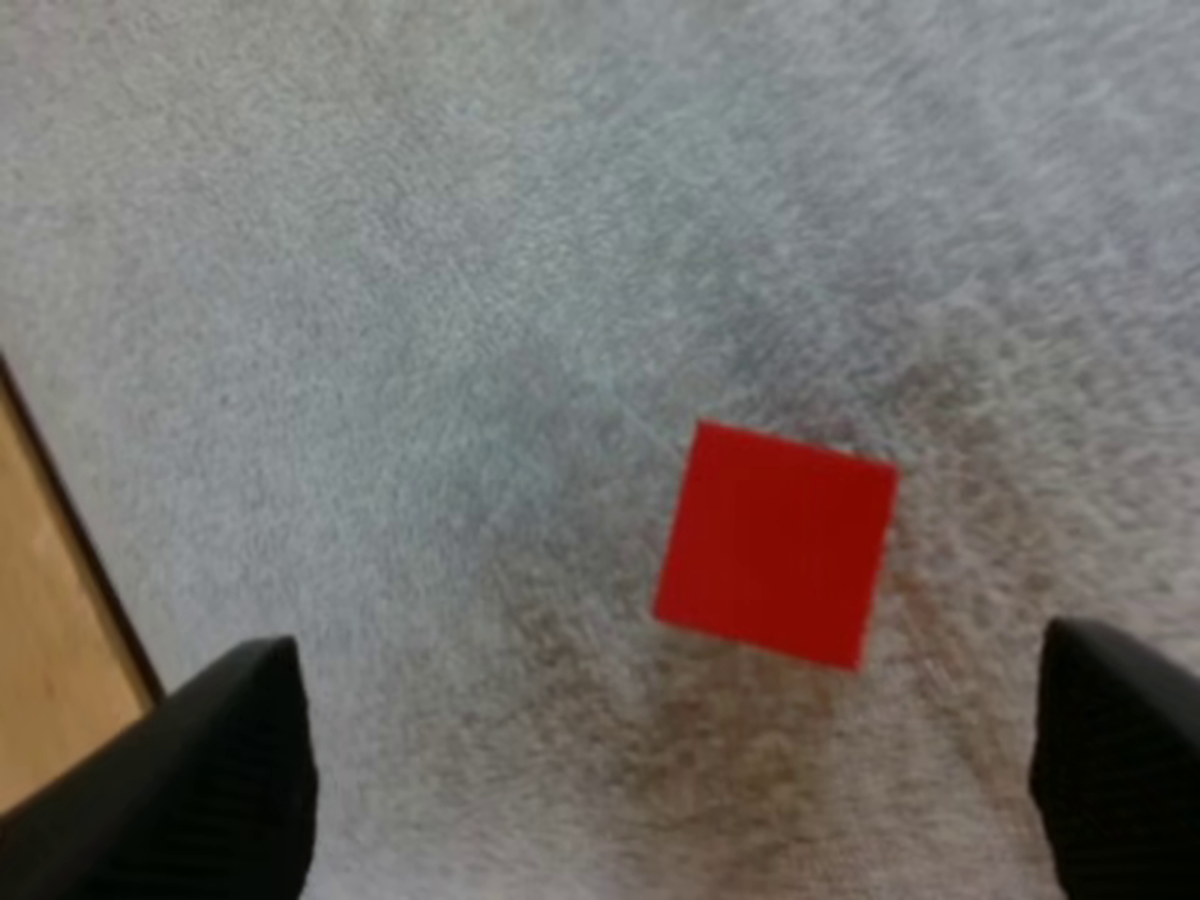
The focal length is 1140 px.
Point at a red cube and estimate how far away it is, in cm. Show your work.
Location: (773, 540)
Edge pixels: (674, 520), (880, 569)
Span in the image = √((880 − 674)² + (569 − 520)²) = 212 px
Real span ≈ 3.8 cm
Depth = focal length × real span ÷ span in the image = 1140 × 3.8 ÷ 212 = 20.4 cm
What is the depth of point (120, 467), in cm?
26.5
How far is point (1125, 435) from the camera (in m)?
0.242
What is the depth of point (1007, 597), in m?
0.240
